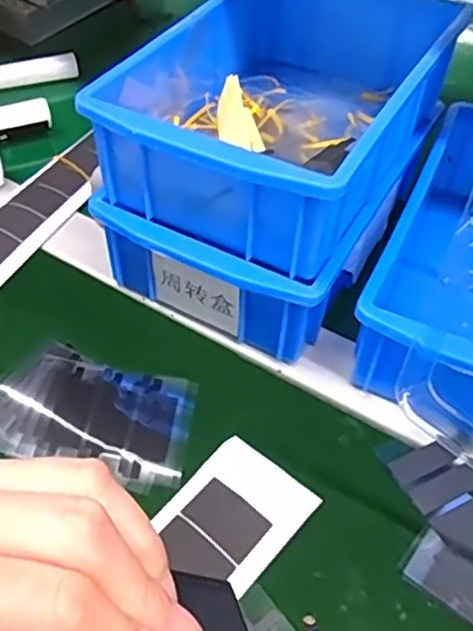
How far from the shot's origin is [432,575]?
0.29 m

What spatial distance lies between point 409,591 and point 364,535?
1.07 inches

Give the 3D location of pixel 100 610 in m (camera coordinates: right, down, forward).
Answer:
(-0.033, 0.070, 0.156)

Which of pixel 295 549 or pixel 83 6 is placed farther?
pixel 83 6

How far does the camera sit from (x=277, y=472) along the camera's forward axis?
1.029 feet

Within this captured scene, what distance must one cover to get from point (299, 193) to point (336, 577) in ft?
0.54

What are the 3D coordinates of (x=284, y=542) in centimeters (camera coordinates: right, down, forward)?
(2.0, 9.9, 29.4)

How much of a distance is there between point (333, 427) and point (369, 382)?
29 millimetres

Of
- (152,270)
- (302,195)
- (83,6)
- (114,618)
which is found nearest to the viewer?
(114,618)

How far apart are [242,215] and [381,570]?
6.53 inches

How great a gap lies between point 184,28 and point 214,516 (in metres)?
0.25

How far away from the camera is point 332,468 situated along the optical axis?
32.1cm

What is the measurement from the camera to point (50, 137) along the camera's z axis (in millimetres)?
506

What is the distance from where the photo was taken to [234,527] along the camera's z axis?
0.30 meters

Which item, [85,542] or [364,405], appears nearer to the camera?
[85,542]

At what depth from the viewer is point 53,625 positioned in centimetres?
14.7

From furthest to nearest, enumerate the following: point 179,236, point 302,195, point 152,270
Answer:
1. point 152,270
2. point 179,236
3. point 302,195

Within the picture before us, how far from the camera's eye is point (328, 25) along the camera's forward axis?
0.41 meters

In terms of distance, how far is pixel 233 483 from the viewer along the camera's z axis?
1.017 ft

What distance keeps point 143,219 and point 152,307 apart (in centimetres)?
6.9

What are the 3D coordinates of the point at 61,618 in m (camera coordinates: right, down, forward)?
(-0.040, 0.069, 0.148)

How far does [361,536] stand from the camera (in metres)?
0.30

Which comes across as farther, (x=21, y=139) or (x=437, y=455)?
(x=21, y=139)
